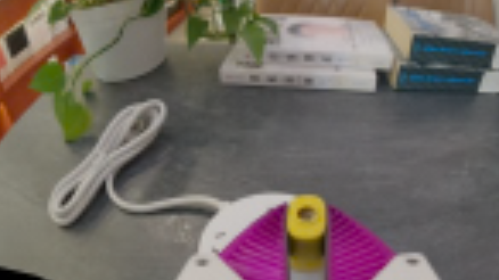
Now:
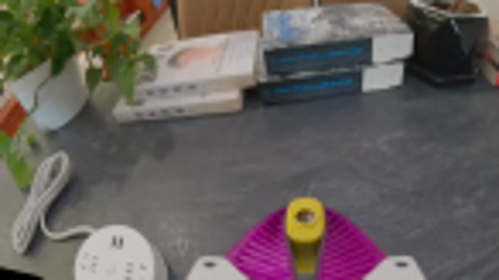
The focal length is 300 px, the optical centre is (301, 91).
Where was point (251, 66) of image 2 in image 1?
[388, 50]
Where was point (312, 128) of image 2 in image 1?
[447, 116]
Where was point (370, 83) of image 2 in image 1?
[485, 86]
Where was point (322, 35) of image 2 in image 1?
[458, 34]
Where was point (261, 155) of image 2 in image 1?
[410, 133]
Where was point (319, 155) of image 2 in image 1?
[462, 139]
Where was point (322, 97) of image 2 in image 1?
[447, 91]
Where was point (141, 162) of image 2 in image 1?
[267, 127]
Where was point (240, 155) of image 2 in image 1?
[388, 131]
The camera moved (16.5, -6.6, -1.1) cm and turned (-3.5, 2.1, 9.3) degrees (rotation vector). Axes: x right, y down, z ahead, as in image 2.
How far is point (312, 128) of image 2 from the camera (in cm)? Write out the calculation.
In image 1: (447, 116)
Lens distortion: too large to triangulate
Depth ≈ 37.5 cm
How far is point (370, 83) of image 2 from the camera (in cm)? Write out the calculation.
In image 1: (485, 86)
Lens distortion: too large to triangulate
Depth ≈ 41.9 cm
